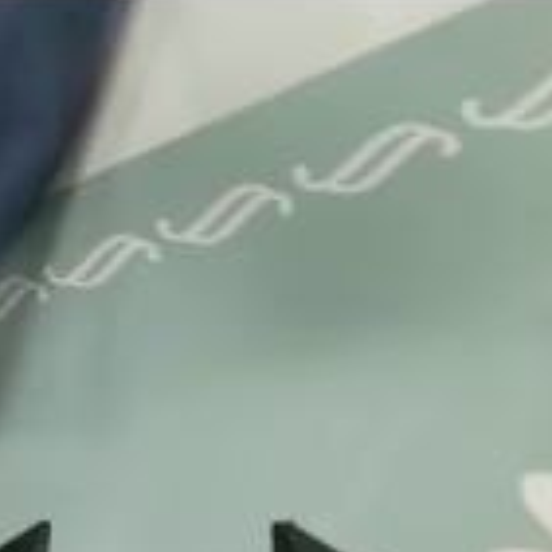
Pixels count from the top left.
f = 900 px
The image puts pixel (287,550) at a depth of 17.6 cm.
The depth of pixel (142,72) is 20.5 cm.
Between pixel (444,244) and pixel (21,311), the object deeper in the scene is pixel (21,311).
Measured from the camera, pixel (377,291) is 19.8 cm away.
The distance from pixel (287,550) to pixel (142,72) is 10.9 cm.
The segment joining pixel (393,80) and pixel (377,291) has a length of 4.3 cm.
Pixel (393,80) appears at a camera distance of 18.6 cm.
